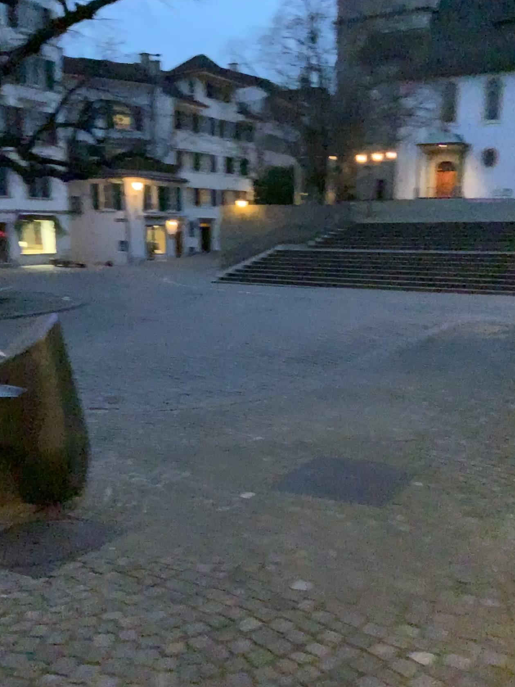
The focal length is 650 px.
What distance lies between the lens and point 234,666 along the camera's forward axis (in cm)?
227

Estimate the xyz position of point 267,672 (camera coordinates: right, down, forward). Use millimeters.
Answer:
(36, 1138, 2234)

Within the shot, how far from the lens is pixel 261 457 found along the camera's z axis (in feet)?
16.1

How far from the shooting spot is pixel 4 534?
11.9 feet

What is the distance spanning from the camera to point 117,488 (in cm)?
438

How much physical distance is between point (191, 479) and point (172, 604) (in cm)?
182

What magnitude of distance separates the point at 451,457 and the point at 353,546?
1.66m

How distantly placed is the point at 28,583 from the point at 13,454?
113cm

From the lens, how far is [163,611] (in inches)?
105

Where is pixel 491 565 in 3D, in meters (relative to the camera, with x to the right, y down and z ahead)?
(1.11, 1.05, 3.06)

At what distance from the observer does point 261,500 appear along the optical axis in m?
4.07

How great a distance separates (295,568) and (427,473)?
1667mm

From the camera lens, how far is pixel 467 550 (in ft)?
10.6

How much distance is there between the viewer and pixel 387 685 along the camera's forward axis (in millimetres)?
2168

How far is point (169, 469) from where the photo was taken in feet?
15.5

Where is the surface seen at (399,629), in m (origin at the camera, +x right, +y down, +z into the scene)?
(0.55, 1.11, 2.52)
